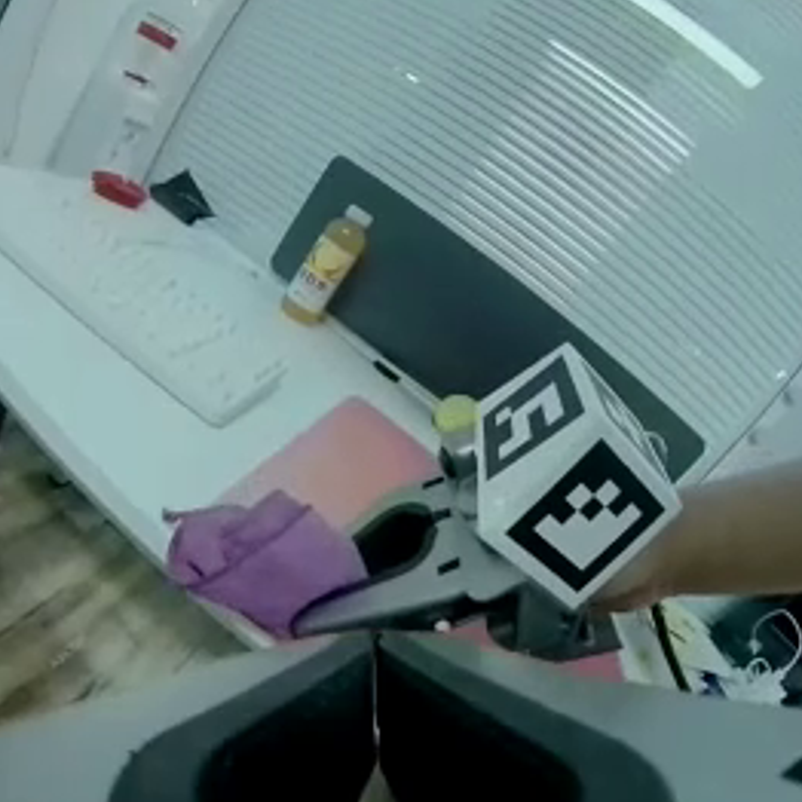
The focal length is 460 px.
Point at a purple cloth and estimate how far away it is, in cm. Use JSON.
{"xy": [270, 555], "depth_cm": 22.3}
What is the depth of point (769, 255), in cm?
60.3
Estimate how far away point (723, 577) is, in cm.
18.5
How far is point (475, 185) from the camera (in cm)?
70.9
